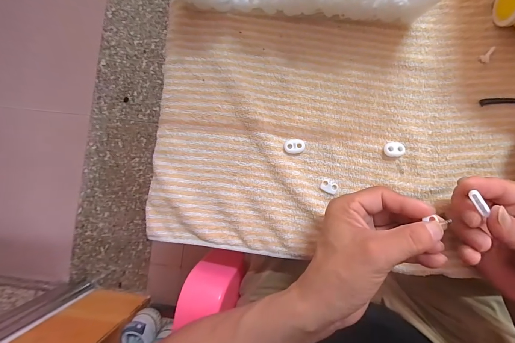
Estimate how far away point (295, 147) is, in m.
0.283
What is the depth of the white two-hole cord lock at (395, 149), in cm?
28.0
